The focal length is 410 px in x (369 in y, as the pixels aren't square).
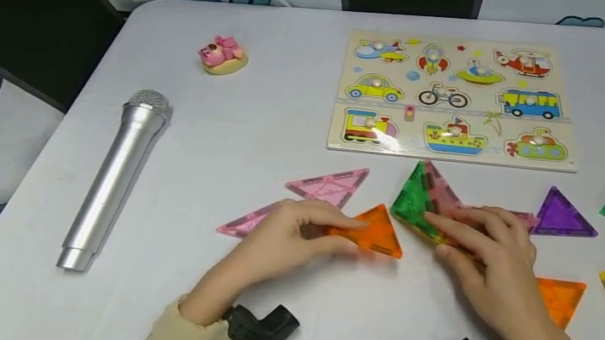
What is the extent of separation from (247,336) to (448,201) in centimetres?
23.5

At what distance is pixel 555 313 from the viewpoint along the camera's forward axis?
37.7 cm

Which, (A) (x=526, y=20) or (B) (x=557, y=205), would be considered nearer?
(B) (x=557, y=205)

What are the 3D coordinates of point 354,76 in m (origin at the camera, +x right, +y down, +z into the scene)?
(0.070, -0.140, 0.543)

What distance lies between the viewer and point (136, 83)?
23.20 inches

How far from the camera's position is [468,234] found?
358mm

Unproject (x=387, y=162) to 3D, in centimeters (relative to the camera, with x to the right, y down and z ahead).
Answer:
(10.3, -1.0, 49.9)

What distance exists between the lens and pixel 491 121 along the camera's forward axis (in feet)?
1.593

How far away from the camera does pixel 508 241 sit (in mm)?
353

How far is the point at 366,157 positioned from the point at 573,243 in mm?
247

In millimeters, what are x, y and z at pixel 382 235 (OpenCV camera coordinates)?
(76, 70, 394)

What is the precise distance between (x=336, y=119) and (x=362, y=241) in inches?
7.51

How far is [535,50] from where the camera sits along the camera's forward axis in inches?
21.05

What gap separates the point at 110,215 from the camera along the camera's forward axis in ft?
1.575

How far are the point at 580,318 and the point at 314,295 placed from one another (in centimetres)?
25.3

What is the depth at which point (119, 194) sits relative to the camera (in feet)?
1.608

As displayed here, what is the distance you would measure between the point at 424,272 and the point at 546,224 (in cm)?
14.6

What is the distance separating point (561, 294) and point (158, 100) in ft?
1.637

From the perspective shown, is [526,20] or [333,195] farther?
[526,20]

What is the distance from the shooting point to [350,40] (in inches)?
23.02
